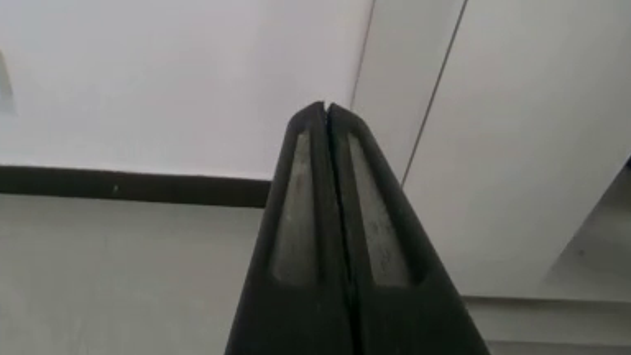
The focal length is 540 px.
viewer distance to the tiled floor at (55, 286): 90.3 cm
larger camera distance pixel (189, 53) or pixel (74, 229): pixel (74, 229)
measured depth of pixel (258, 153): 99.4 cm
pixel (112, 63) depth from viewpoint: 84.7 cm
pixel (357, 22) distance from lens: 82.9 cm
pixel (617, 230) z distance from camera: 99.2 cm
